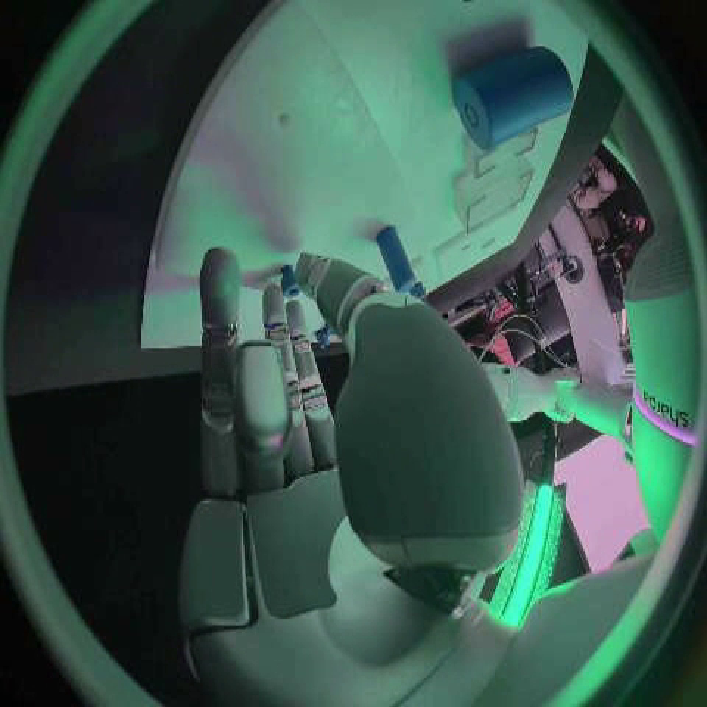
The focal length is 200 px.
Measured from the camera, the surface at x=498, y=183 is 107mm away.
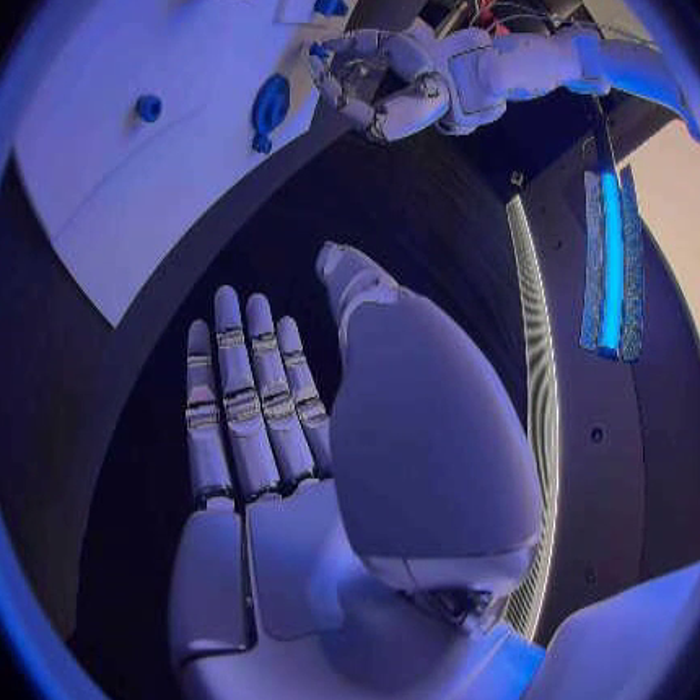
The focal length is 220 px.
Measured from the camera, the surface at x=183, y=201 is 159mm away.
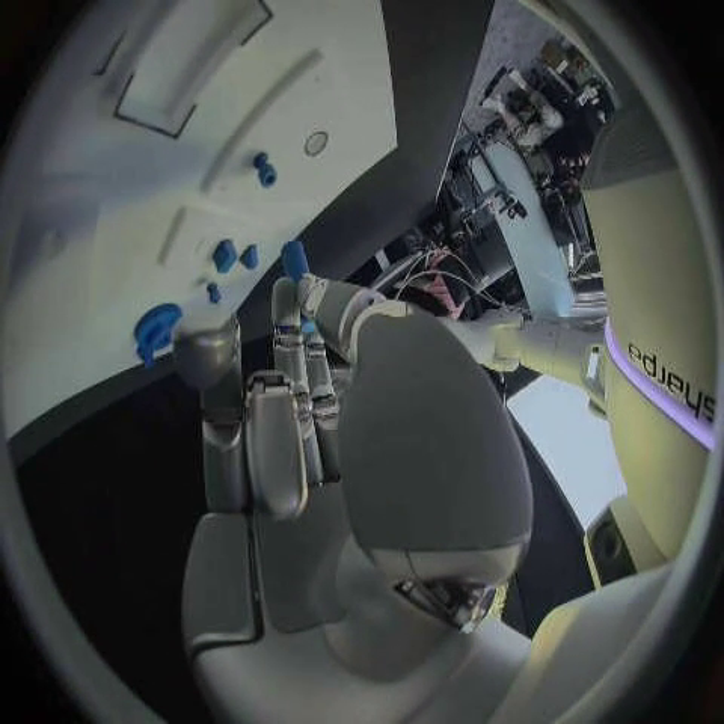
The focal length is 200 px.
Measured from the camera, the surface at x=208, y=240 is 144mm away.
